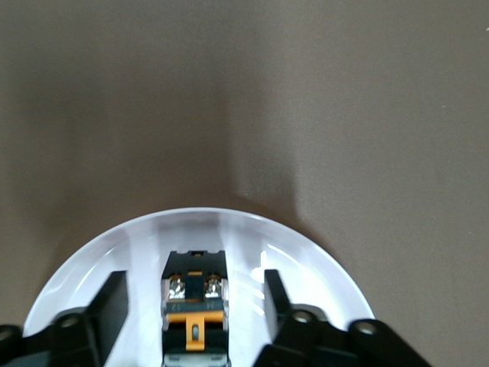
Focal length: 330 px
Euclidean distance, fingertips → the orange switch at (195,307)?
Distance is 2.7 cm.
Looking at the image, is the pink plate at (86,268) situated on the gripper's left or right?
Hmm, left.
